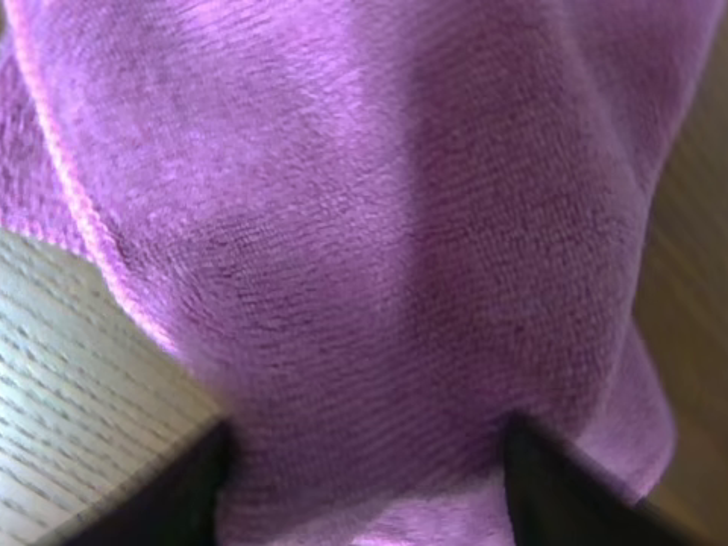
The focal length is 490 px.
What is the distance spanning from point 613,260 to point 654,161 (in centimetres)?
5.2

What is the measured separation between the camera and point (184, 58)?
0.317ft

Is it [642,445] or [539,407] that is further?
[642,445]

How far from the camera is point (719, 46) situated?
16.4 cm

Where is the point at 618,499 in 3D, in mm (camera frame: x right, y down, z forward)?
(32, 28, 61)

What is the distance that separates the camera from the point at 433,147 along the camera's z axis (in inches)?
4.05

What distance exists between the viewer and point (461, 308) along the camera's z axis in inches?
4.05

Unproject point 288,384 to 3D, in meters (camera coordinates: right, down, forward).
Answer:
(-0.015, 0.022, 0.098)

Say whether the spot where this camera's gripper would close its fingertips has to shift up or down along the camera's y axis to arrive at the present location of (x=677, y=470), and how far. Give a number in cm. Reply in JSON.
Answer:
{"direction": "down", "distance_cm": 3.8}

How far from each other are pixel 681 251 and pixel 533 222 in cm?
9.7

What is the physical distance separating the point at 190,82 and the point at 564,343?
94mm

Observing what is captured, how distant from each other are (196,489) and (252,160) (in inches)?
2.43

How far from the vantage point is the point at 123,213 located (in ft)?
0.310

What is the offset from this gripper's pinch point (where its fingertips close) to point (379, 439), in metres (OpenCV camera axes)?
(0.003, -0.001, 0.003)

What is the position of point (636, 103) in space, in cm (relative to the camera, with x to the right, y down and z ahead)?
(7.2, -4.5, 12.9)

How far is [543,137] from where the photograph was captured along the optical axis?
10.4 cm

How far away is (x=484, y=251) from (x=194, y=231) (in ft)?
0.193

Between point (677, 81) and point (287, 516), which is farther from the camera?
point (677, 81)

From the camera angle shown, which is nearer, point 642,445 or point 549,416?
point 549,416

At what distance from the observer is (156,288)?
95mm

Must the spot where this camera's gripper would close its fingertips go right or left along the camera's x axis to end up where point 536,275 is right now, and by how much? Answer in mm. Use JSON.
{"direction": "right", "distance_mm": 36}

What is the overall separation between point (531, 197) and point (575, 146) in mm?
15

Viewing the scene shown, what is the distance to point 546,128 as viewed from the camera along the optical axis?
104 mm

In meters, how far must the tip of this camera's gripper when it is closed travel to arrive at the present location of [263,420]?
0.020

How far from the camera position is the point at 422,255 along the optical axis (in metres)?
0.102
